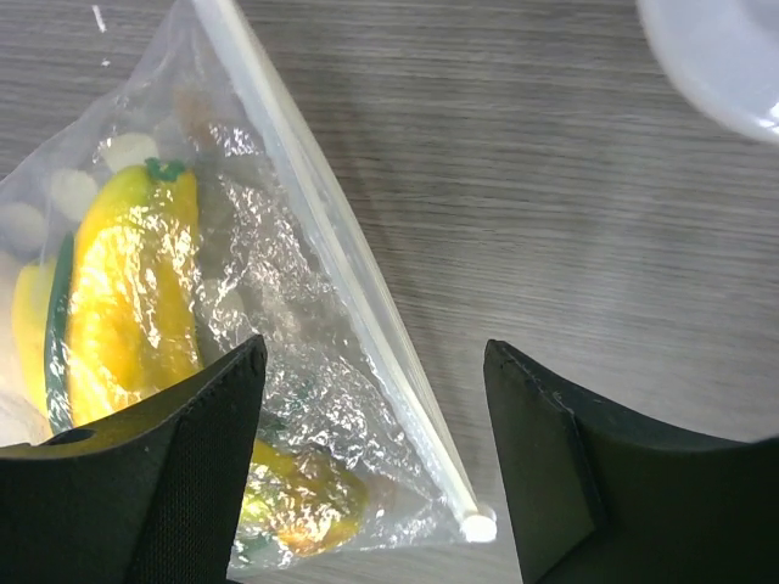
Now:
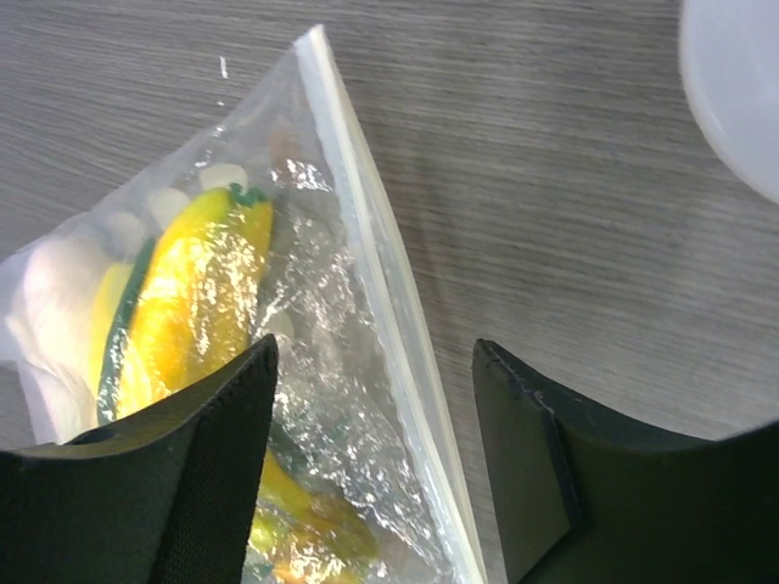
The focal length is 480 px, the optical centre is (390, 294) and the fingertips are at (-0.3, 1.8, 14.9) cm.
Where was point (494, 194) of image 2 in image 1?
[430, 132]
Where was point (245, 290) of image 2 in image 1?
[190, 273]
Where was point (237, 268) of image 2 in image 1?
[176, 252]
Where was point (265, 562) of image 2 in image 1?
[264, 534]
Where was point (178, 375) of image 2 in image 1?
[135, 375]
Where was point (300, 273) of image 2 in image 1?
[244, 245]
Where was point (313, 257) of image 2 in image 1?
[256, 227]
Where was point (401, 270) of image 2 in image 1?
[348, 225]
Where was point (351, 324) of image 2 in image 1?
[309, 288]
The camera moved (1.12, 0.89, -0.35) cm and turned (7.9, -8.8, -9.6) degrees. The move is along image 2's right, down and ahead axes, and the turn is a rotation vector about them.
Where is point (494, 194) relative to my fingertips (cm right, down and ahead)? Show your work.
In image 1: (430, 132)
Lens distortion: small
Corrected for the turn = (430, 132) rotated by (-7.9, 8.8, 9.6) degrees = (524, 214)
Parallax in x = 524 - 494 = 30 px
Pixels from centre = 524 - 390 = 134 px
Depth = (focal length * move right - pixels from centre * move ahead) / parallax = (480 * 1.12 - 134 * (-0.35)) / 30 = (537.6 - (-46.9)) / 30 = 584.5 / 30 = 19.5 cm
Right of the camera = (x - centre x) * depth / focal length = (494 - 390) * 19.5 / 480 = 4.2 cm
Down from the camera = (y - centre y) * depth / focal length = (194 - 294) * 19.5 / 480 = -4.1 cm
Offset = (right, down, depth) - fingertips = (4.2, -4.1, 19.5) - (-0.3, 1.8, 14.9) = (4.5, -5.9, 4.6) cm
Between the fingers? no
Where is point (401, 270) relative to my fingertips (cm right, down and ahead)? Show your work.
In image 1: (348, 225)
Lens distortion: small
Corrected for the turn = (348, 225) rotated by (-7.9, 8.8, 9.6) degrees = (428, 292)
Parallax in x = 428 - 401 = 27 px
Pixels from centre = 428 - 390 = 38 px
Depth = (focal length * move right - pixels from centre * move ahead) / parallax = (480 * 1.12 - 38 * (-0.35)) / 27 = (537.6 - (-13.3)) / 27 = 550.9 / 27 = 20.4 cm
Right of the camera = (x - centre x) * depth / focal length = (401 - 390) * 20.4 / 480 = 0.5 cm
Down from the camera = (y - centre y) * depth / focal length = (270 - 294) * 20.4 / 480 = -1.0 cm
Offset = (right, down, depth) - fingertips = (0.5, -1.0, 20.4) - (-0.3, 1.8, 14.9) = (0.8, -2.8, 5.5) cm
Between the fingers? no
